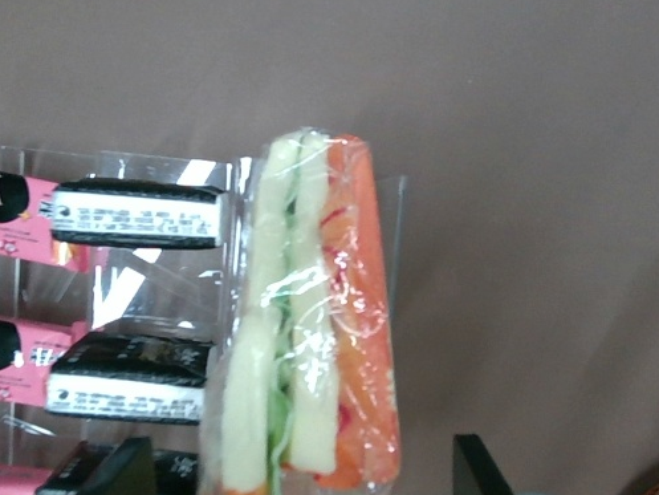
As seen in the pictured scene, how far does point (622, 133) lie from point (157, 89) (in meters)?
0.352

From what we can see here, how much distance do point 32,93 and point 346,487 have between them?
0.346 m

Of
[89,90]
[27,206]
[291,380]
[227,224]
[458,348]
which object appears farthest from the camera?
[458,348]

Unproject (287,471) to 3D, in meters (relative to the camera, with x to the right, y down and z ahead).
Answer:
(-0.014, 0.071, 0.160)

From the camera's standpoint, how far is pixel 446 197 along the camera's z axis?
387mm

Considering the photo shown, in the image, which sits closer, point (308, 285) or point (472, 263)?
point (308, 285)

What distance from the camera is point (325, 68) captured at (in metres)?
0.373

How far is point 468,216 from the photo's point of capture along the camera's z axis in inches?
15.33

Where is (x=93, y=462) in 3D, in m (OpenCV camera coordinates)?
(-0.121, 0.111, 0.260)

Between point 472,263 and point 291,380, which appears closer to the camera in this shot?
point 291,380

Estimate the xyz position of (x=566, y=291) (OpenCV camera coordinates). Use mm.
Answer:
(188, 35, 399)

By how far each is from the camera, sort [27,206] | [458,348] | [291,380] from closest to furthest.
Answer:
1. [291,380]
2. [27,206]
3. [458,348]

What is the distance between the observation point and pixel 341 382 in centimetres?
15.2

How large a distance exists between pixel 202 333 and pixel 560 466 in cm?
31.0

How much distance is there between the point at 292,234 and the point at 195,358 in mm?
112

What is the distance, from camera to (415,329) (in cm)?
39.2

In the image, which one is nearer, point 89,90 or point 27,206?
point 27,206

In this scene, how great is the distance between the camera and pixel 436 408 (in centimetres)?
39.8

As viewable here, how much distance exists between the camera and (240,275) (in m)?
0.200

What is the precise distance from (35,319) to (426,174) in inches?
11.99

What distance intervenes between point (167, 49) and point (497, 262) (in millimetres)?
288

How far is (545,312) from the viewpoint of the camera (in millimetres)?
399

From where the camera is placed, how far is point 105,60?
1.187 ft
